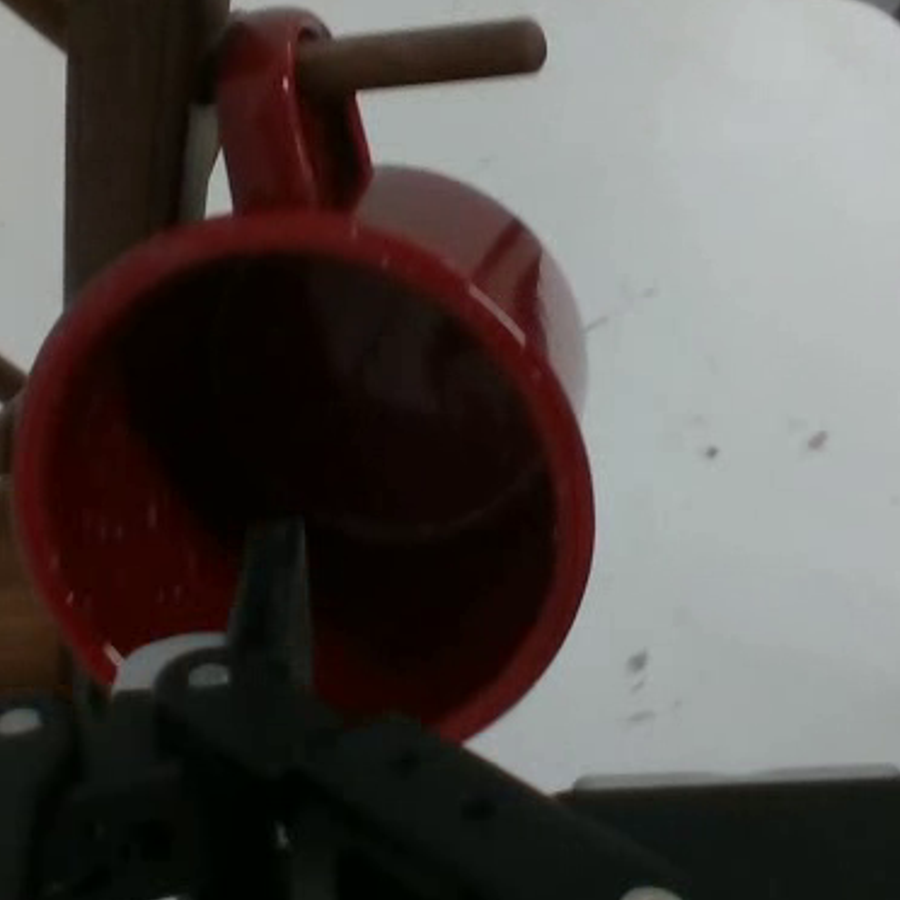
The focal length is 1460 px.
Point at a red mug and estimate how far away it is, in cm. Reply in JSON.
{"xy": [347, 352], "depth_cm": 31.4}
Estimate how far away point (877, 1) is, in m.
1.220
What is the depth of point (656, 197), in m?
0.644
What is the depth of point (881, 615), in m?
0.543
